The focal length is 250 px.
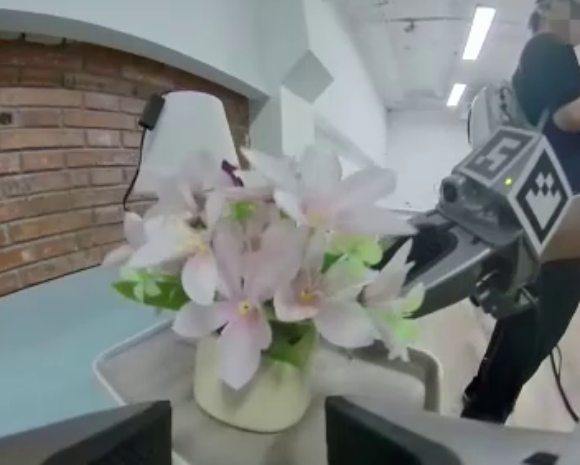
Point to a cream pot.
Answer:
[254,394]

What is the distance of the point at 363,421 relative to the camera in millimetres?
69

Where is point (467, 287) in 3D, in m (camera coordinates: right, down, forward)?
(0.133, 0.035, 0.170)

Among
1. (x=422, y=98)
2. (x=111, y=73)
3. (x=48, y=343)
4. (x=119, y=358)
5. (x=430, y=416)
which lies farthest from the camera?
(x=422, y=98)

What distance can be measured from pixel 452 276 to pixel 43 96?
0.853 metres

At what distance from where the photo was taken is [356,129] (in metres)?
2.712

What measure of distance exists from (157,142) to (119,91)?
0.489 metres

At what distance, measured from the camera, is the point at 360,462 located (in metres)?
0.064

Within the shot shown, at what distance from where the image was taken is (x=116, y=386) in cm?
16.5

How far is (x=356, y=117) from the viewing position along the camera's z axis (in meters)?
2.695

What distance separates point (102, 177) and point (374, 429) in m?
0.804

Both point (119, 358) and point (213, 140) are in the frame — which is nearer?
point (119, 358)

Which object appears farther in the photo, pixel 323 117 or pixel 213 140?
pixel 323 117

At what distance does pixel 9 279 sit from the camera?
13.86 inches

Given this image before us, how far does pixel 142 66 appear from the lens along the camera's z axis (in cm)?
67.5

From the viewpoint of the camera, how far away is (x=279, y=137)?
46.39 inches

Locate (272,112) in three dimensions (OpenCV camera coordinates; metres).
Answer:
(-0.066, -0.568, 1.163)

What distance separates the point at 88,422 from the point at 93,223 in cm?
72.8
